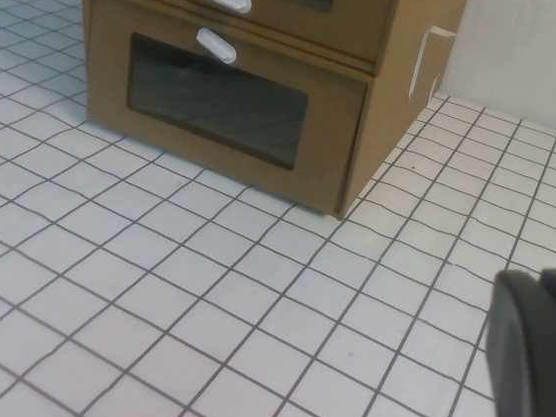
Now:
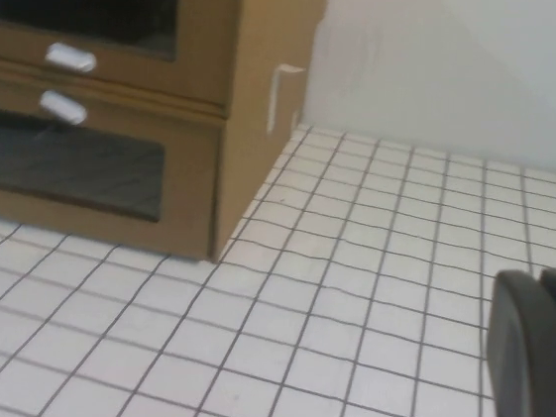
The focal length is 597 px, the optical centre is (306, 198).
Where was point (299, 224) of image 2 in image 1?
[429, 195]
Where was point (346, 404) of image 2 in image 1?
[462, 387]
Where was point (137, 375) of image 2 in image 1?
[259, 312]
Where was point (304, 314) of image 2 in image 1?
[426, 287]
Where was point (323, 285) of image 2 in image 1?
[448, 261]
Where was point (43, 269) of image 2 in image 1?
[181, 197]
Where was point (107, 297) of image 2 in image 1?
[237, 233]
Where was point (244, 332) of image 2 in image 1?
[364, 292]
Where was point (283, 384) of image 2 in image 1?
[399, 352]
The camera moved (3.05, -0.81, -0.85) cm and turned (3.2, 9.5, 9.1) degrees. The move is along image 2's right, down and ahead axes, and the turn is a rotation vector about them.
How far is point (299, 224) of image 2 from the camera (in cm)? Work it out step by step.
In image 1: (429, 195)
Lens distortion: small
Without the rotation = (429, 195) rotated by (-3.2, -9.5, -9.1) degrees = (329, 217)
Shift in x = 329 - 299 = 30 px
Pixels from centre = 329 - 306 = 23 px
Depth = (focal length × move right - pixels from centre × move ahead) / shift = (597 × 3.05 - 23 × (-0.85)) / 30 = (1820.85 - (-19.55)) / 30 = 1840.4 / 30 = 61.3 cm
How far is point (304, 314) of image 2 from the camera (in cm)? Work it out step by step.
In image 1: (426, 287)
Lens distortion: small
Without the rotation = (426, 287) rotated by (-3.2, -9.5, -9.1) degrees = (341, 307)
Shift in x = 341 - 304 = 37 px
Pixels from centre = 341 - 306 = 35 px
Depth = (focal length × move right - pixels from centre × move ahead) / shift = (597 × 3.05 - 35 × (-0.85)) / 37 = (1820.85 - (-29.75)) / 37 = 1850.6 / 37 = 50.0 cm
